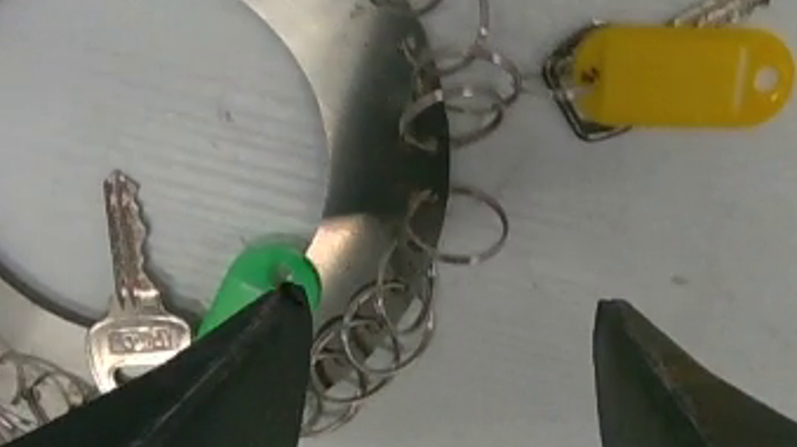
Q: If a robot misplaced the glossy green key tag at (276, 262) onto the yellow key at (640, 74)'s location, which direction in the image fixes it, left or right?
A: Left.
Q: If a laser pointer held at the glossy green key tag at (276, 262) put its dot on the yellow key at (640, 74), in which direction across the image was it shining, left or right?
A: Right.
